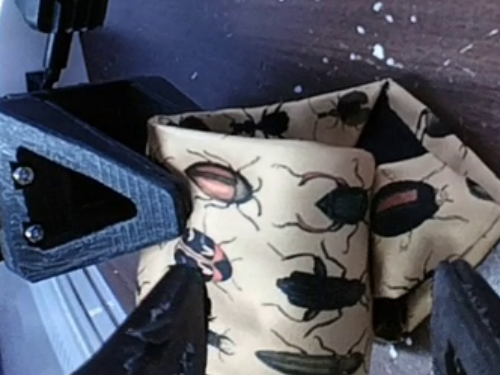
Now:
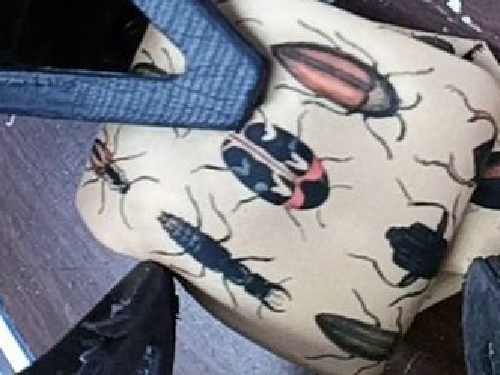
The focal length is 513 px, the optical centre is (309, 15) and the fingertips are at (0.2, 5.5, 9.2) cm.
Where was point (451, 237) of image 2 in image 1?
[358, 268]
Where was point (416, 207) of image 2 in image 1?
[288, 260]
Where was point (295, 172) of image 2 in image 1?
[208, 258]
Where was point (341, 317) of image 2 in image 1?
[272, 351]
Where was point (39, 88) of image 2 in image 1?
[79, 248]
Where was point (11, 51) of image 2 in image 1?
[73, 229]
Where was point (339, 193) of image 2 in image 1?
[237, 264]
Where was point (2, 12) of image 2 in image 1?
[54, 210]
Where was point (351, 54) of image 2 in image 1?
[217, 163]
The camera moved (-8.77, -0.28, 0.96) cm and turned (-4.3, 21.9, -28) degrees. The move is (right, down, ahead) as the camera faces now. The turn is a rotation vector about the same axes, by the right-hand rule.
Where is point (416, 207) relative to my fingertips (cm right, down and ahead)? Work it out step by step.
Match in image 1: (288, 260)
Lens distortion: large, but it mostly cancels out here
Without the rotation = (288, 260) rotated by (4.3, -21.9, 28) degrees = (-32, 153)
Disparity in x = -32 - 416 = -448 px
Pixels from centre = -32 - 309 = -341 px
Depth = (focal length · move right - pixels from centre · move ahead) / disparity = (513 · (-8.77) - (-341) · 0.96) / (-448) = (-4499.01 - (-327.36)) / (-448) = -4171.65 / (-448) = 9.3 cm
Right of the camera ≈ 2.1 cm
Down from the camera ≈ 3.7 cm
From the fingertips = (right, down, depth) - fingertips = (2.1, 3.7, 9.3) - (0.2, 5.5, 9.2) = (1.9, -1.8, 0.1) cm
Between the fingers? maybe
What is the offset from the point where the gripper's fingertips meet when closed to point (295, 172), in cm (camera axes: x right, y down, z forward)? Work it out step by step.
Match in image 1: (208, 258)
Lens distortion: large, but it mostly cancels out here
Without the rotation = (208, 258) rotated by (4.3, -21.9, 28) degrees = (-131, 118)
Disparity in x = -131 - 295 = -426 px
Pixels from centre = -131 - 309 = -440 px
Depth = (focal length · move right - pixels from centre · move ahead) / disparity = (513 · (-8.77) - (-440) · 0.96) / (-426) = (-4499.01 - (-422.4)) / (-426) = -4076.61 / (-426) = 9.6 cm
Right of the camera = (x - centre x) · depth / focal length = (295 - 309) · 9.6 / 513 = -0.3 cm
Down from the camera = (y - centre y) · depth / focal length = (172 - 15) · 9.6 / 513 = 2.9 cm
From the fingertips = (right, down, depth) - fingertips = (-0.3, 2.9, 9.6) - (0.2, 5.5, 9.2) = (-0.5, -2.6, 0.4) cm
Between the fingers? no
